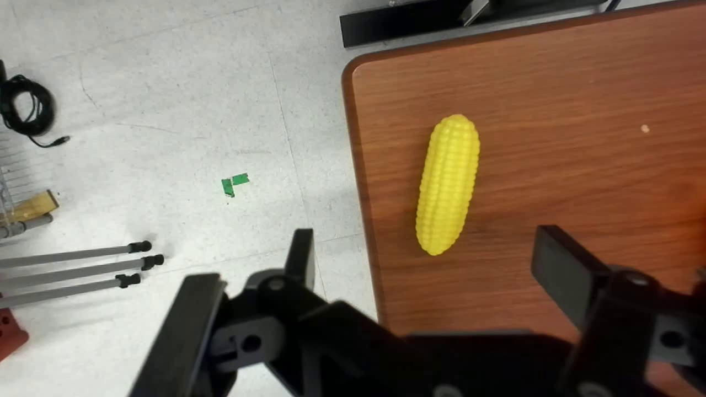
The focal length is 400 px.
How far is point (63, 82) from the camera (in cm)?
104.4
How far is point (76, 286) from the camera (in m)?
0.981
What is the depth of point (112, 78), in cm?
103.4
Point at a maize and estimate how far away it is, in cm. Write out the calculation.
Pixel: (454, 142)
Edge pixels: (432, 255), (461, 115)
Apparent size = √((461 - 432)² + (255 - 115)²) = 143 px
Real size ≈ 9.2 cm
Distance = focal length · real size / apparent size = 400 · 9.2 / 143 = 25.7 cm
